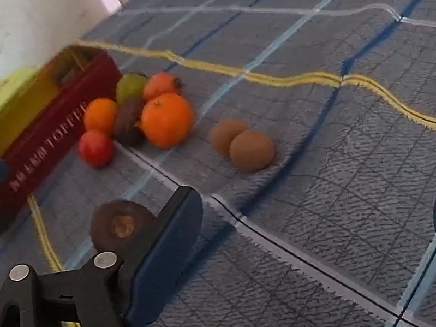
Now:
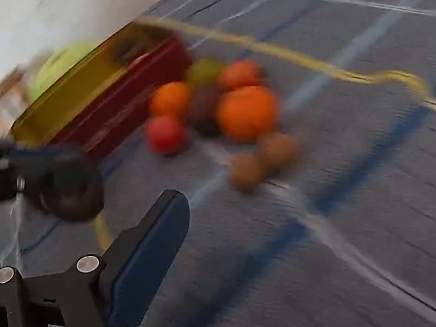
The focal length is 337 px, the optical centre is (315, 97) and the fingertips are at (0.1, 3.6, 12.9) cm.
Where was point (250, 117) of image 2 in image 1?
[166, 124]
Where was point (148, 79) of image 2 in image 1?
[81, 99]
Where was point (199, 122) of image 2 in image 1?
[125, 134]
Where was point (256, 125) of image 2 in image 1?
[172, 131]
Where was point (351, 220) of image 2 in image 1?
[278, 217]
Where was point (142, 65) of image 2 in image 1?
[75, 85]
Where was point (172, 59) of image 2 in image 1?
[101, 77]
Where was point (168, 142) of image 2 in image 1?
[98, 155]
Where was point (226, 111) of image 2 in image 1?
[144, 121]
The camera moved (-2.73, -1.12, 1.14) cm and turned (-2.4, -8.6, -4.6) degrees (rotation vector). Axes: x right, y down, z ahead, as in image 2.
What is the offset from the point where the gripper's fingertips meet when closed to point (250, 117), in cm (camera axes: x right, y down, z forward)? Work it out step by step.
Match in image 1: (166, 124)
Lens distortion: too large to triangulate
Depth ≈ 21.9 cm
Right of the camera = (x − centre x) × depth ÷ focal length = (250 − 315) × 21.9 ÷ 337 = -4.2 cm
Down from the camera = (y − centre y) × depth ÷ focal length = (117 − 97) × 21.9 ÷ 337 = 1.3 cm
Offset = (right, down, depth) − fingertips = (-4.2, 1.3, 21.9) − (0.1, 3.6, 12.9) = (-4.3, -2.3, 9.0) cm
Between the fingers? no
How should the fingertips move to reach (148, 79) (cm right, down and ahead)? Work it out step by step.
Match in image 1: (81, 99)
Lens distortion: too large to triangulate
Depth ≈ 29.1 cm
Right of the camera ≈ -15.8 cm
Down from the camera ≈ -1.7 cm
Offset = (right, down, depth) − fingertips = (-15.8, -1.7, 29.1) − (0.1, 3.6, 12.9) = (-15.9, -5.3, 16.2) cm
Between the fingers? no
